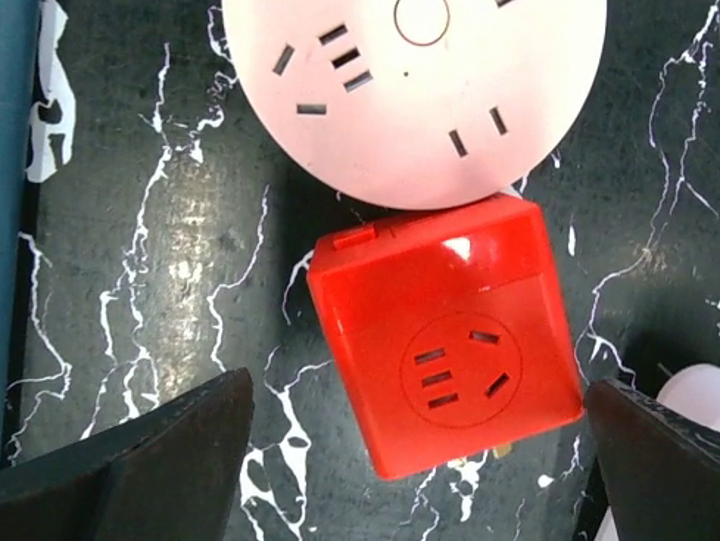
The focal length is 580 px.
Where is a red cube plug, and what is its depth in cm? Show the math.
Pixel: (439, 304)
Opposite edges: (338, 364), (560, 295)
Apparent size = √((560 − 338)² + (364 − 295)²) = 232 px
Physical size ≈ 5.7 cm
Distance = focal length × physical size ÷ apparent size = 580 × 5.7 ÷ 232 = 14.2 cm
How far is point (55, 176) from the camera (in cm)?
17.3
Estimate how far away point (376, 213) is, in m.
0.188
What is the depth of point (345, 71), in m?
0.149
